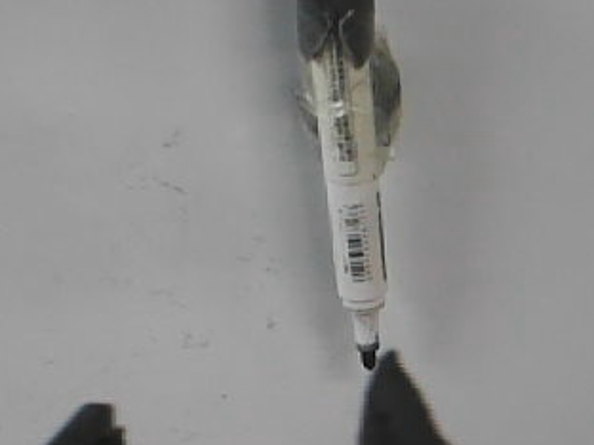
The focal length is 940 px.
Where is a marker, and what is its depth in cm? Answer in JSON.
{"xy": [347, 56], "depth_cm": 24.1}
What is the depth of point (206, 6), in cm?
26.3
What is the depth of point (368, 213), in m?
0.26
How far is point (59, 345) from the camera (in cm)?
29.7
